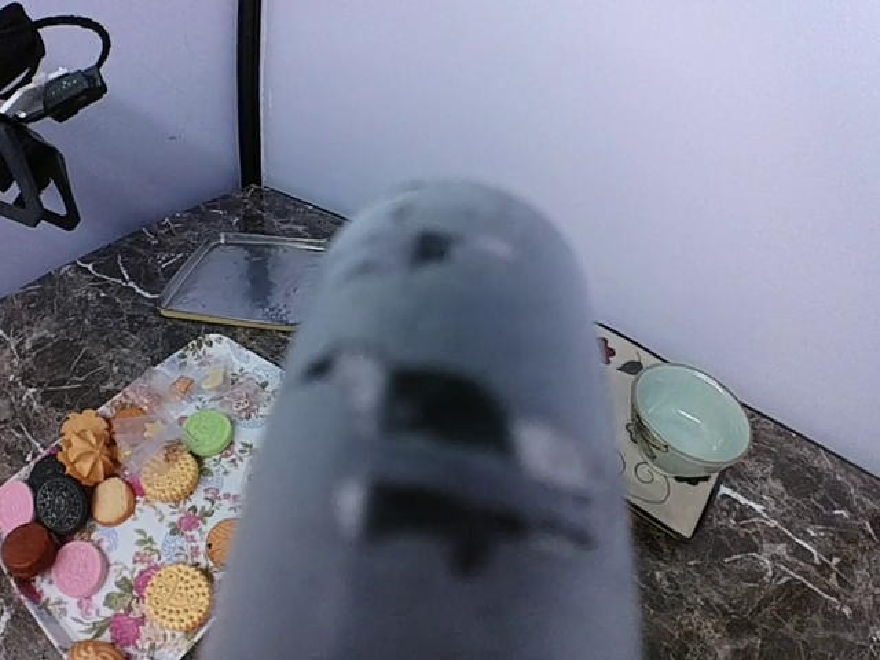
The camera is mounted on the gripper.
Would a sideways shift to the camera's right take the gripper toward or away from the green cookie? away from
To push the floral tray @ <162, 535> off the nearer of the photo's left and right edges, which side of it do I poke, right or left? right
Is the statement 'the green cookie is to the left of the gripper, as the camera sees it' false or true? true
